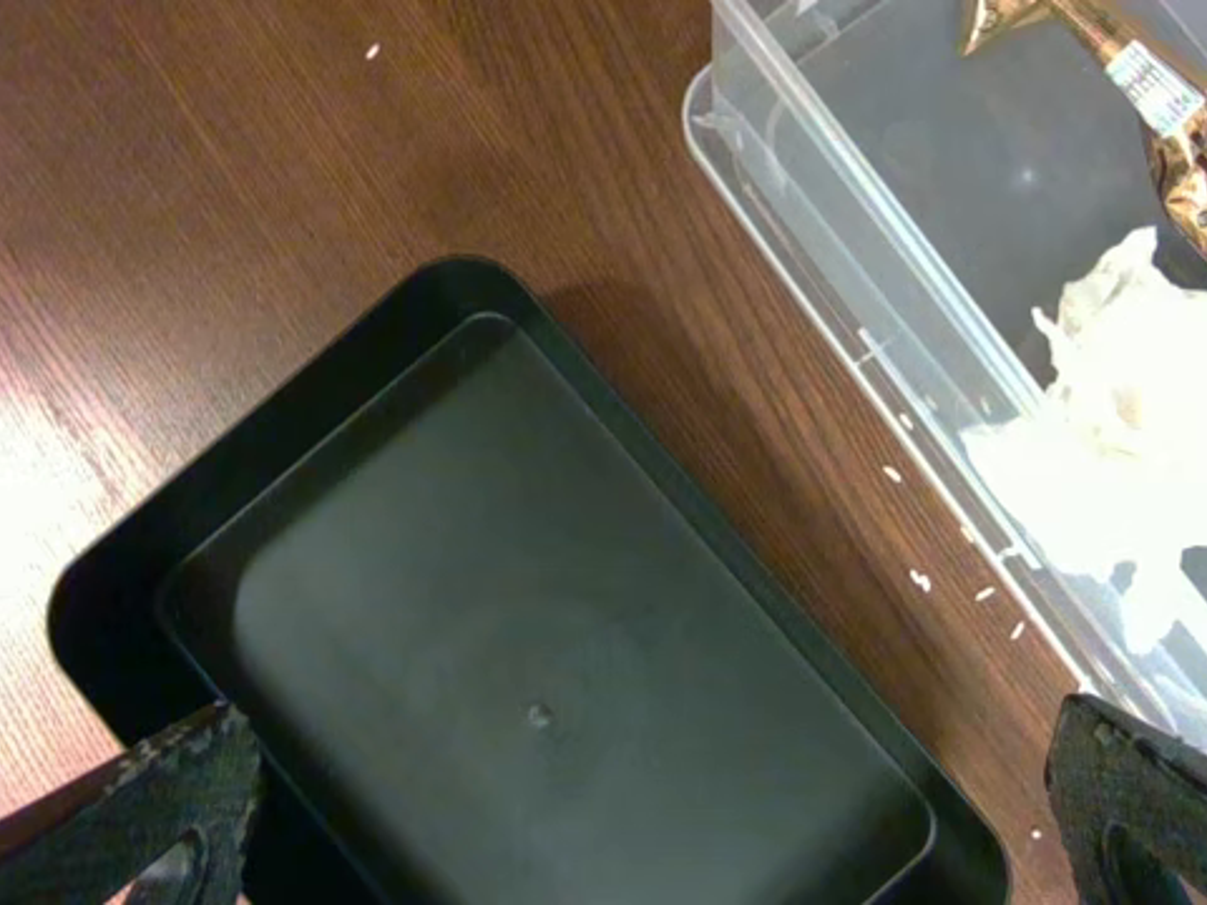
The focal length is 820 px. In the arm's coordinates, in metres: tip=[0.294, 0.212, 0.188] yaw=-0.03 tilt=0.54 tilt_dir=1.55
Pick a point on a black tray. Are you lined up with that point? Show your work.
Black tray: at (433, 569)
Going straight down, the gripper lands at: (661, 594)
Gap right in the image ≈ -0.082 m
Gap up in the image ≈ 0.009 m
Image right, in the arm's axes = (cos(yaw), sin(yaw)) = (cos(-0.03), sin(-0.03)) = (1.000, -0.030)
Image up, in the arm's axes = (-sin(yaw), cos(yaw)) = (0.030, 1.000)
Move = gap right * image right + gap up * image up = -0.082 * (1.000, -0.030) + 0.009 * (0.030, 1.000) = (-0.082, 0.011) m
Goal = tip + move = (0.294, 0.212) + (-0.082, 0.011) = (0.212, 0.223) m
Length of the move = sqrt((-0.082)^2 + 0.011^2) = 0.083 m
Lined up (within 0.02 m)? 0.083 >= 0.02, so no
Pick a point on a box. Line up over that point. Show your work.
Box: at (929, 177)
Going straight down, the gripper lands at: (661, 594)
Gap right in the image ≈ 0.098 m
Gap up in the image ≈ 0.154 m
Image right, in the arm's axes = (cos(yaw), sin(yaw)) = (cos(-0.03), sin(-0.03)) = (1.000, -0.030)
Image up, in the arm's axes = (-sin(yaw), cos(yaw)) = (0.030, 1.000)
Move = gap right * image right + gap up * image up = 0.098 * (1.000, -0.030) + 0.154 * (0.030, 1.000) = (0.103, 0.151) m
Goal = tip + move = (0.294, 0.212) + (0.103, 0.151) = (0.397, 0.363) m
Length of the move = sqrt(0.103^2 + 0.151^2) = 0.183 m
Lined up before moving (within 0.02 m)? 0.183 >= 0.02, so no
